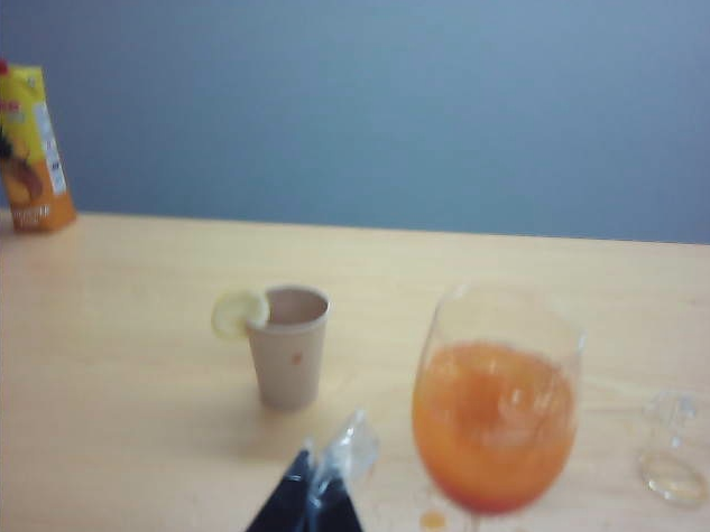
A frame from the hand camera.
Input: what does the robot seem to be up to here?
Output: it looks like it's preparing or serving drinks.
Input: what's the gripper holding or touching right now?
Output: something clear and shiny at its tips
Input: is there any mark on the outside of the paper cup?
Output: yes, there's a small reddish-orange spot on its side.
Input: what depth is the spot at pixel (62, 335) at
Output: 55.6 cm
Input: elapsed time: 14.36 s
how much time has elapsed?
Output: 14.36 s have elapsed.
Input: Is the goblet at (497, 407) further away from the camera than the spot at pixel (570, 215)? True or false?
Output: false
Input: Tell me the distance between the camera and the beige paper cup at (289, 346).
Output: 41.6 cm
